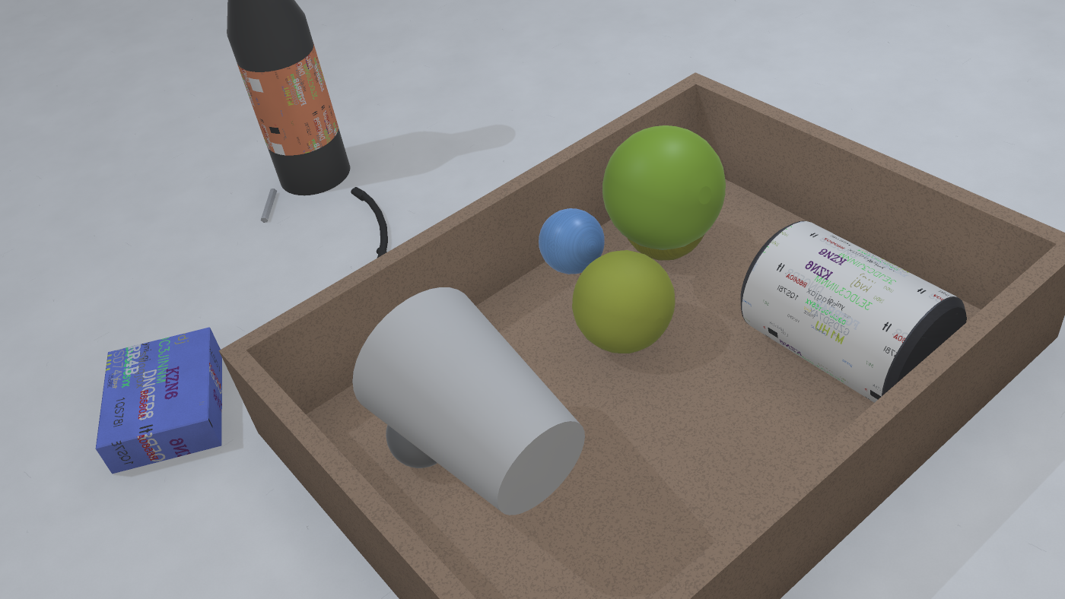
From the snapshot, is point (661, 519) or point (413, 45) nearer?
point (661, 519)

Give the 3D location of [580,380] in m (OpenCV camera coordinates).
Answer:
(0.030, 0.051, 0.625)

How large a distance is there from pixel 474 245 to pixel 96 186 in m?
0.407

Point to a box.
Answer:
(160,400)

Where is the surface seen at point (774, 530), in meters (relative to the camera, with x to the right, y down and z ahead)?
(0.110, 0.106, 0.452)

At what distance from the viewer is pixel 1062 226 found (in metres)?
0.680

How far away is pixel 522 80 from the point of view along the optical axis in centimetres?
91.4

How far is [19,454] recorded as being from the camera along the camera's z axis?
0.642 meters

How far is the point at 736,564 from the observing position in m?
0.442

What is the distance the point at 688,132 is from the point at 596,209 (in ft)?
0.443

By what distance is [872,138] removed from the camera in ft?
2.562

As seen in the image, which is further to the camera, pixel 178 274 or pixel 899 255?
pixel 178 274

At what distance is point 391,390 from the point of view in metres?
0.505

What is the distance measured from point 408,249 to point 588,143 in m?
0.154

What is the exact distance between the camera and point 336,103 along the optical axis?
3.030 ft

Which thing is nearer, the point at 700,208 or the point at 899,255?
the point at 700,208

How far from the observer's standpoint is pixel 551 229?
2.066 ft

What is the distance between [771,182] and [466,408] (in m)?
0.344
